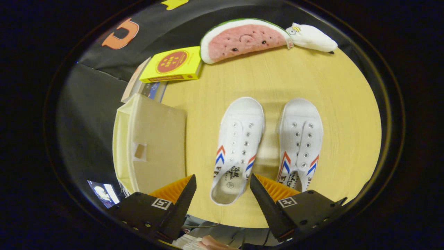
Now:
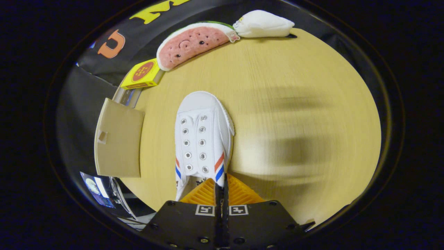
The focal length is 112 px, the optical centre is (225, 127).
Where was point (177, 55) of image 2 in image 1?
[234, 49]
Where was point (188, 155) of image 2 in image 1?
[303, 158]
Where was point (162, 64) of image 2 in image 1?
[209, 55]
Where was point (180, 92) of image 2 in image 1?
[247, 92]
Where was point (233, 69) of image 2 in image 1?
[301, 80]
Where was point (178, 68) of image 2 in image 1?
[225, 62]
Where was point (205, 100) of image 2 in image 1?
[308, 113]
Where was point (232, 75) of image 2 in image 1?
[303, 86]
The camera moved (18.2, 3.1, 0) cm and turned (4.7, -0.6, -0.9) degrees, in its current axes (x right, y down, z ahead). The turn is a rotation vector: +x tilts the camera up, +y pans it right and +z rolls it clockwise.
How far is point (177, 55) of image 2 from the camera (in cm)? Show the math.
Match in image 1: (234, 49)
Lens distortion: too large to triangulate
Depth ≈ 25.6 cm
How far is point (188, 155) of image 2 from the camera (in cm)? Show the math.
Match in image 1: (303, 158)
Lens distortion: too large to triangulate
Depth ≈ 14.1 cm
